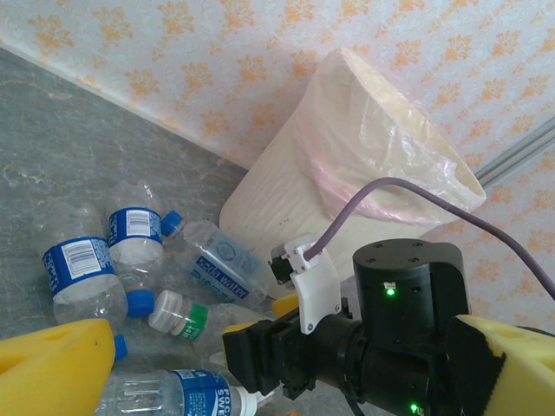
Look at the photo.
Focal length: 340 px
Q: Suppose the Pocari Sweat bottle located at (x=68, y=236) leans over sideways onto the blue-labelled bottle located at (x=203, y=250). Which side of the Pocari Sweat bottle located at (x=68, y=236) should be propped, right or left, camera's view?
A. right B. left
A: A.
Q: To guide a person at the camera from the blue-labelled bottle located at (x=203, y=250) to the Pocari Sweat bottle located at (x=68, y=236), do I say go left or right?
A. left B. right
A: A.
